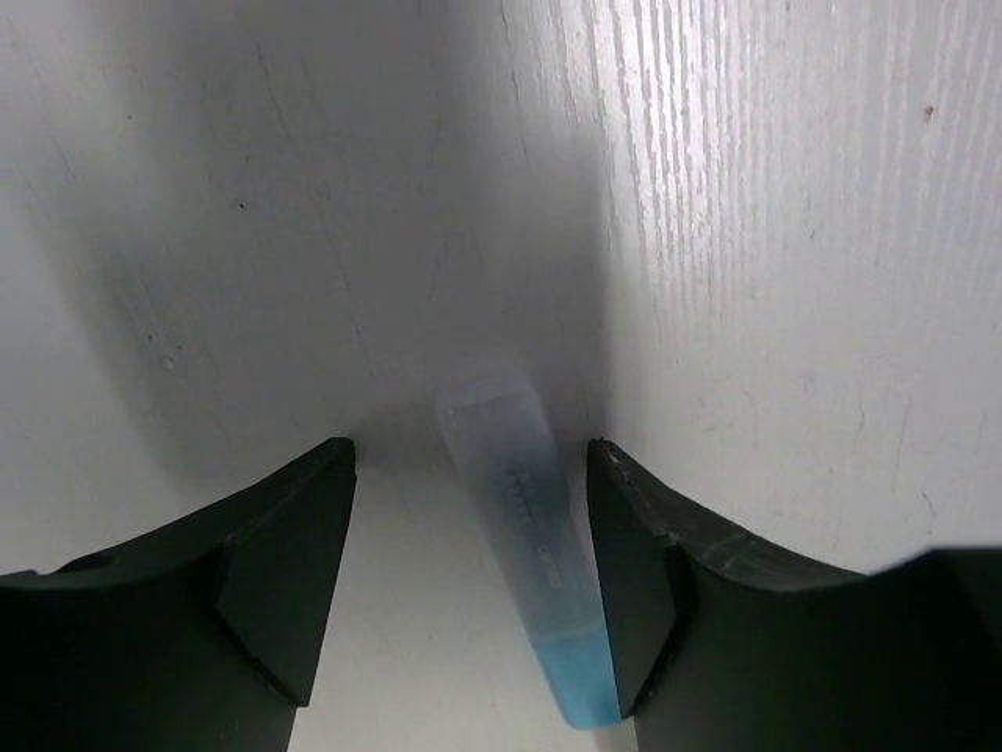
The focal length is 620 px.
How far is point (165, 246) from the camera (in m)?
0.124
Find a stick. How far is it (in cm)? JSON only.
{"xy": [523, 531], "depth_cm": 14.7}
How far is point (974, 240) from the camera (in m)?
0.123
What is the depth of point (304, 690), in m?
0.111
